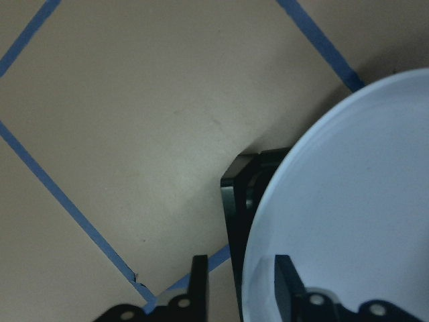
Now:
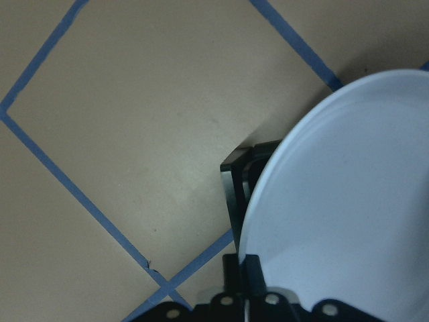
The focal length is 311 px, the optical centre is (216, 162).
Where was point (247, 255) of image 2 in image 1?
on the gripper
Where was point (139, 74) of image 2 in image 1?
[132, 64]
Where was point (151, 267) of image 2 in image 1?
[138, 281]
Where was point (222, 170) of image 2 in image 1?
[223, 184]
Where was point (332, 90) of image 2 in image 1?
[351, 90]
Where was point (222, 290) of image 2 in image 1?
on the gripper
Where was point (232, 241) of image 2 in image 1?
[229, 258]
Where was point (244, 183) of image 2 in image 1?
[248, 200]
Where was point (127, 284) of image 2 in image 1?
[110, 297]
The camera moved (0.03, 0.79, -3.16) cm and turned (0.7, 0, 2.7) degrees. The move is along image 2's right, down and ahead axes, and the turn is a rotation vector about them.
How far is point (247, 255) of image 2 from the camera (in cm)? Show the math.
In image 1: it moves with the camera, so can't triangulate
Estimated depth ≈ 15.5 cm
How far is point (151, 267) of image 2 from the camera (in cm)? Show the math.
In image 1: (138, 281)
Lens distortion: small
Corrected for the turn = (138, 281) rotated by (-0.7, 0, -2.7) degrees = (143, 289)
Parallax in y = 289 - 267 = 22 px
Pixels from centre = 289 - 162 = 127 px
Depth = (focal length · move down - pixels from centre · move ahead) / parallax = (311 · 0.79 - 127 · (-3.16)) / 22 = (245.69 - (-401.32)) / 22 = 647.01 / 22 = 29.4 cm
